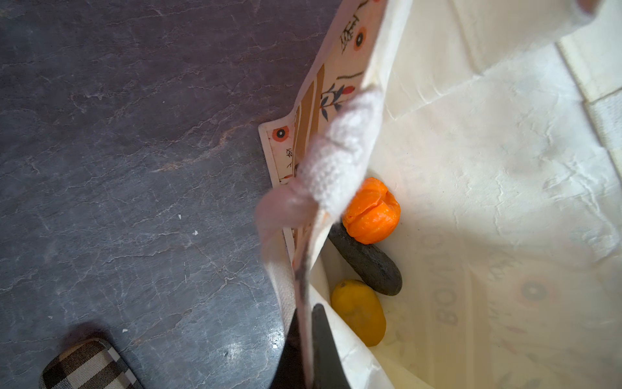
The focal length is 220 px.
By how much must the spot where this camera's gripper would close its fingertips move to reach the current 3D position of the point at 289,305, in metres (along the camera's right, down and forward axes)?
(-0.009, 0.002, 0.016)

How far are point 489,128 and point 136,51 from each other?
0.438 metres

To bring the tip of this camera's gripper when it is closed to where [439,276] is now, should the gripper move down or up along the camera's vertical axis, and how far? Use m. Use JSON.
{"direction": "down", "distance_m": 0.041}

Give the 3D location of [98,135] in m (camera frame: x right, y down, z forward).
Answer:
(-0.276, -0.070, 0.287)

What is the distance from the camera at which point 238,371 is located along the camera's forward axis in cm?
29.2

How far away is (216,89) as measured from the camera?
12.55 inches

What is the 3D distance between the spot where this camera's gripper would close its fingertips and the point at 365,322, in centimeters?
21.3

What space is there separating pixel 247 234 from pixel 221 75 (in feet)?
0.725

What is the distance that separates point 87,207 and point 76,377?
0.578ft

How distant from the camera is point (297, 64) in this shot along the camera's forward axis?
0.344 m

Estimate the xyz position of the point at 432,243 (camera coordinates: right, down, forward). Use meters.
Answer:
(0.149, 0.057, 0.261)

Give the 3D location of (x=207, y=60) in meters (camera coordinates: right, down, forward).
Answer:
(-0.147, -0.181, 0.320)

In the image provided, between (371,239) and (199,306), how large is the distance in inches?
9.41

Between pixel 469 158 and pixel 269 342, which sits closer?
pixel 469 158

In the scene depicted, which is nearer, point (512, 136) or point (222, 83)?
point (512, 136)

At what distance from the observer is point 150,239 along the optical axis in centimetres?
28.7

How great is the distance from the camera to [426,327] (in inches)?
10.49

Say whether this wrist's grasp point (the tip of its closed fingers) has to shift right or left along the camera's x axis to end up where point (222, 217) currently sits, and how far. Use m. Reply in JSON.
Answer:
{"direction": "left", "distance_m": 0.119}

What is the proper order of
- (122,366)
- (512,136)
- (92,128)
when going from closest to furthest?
(512,136) < (122,366) < (92,128)

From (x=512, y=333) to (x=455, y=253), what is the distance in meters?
0.078

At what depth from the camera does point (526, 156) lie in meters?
0.189

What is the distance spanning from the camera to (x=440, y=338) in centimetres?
25.4

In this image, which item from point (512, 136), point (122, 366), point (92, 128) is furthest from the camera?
point (92, 128)

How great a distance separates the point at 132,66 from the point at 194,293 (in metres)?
0.303

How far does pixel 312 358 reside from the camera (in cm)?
6.6

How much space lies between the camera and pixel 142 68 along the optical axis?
0.304m

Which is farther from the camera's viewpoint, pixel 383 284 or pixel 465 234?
pixel 383 284
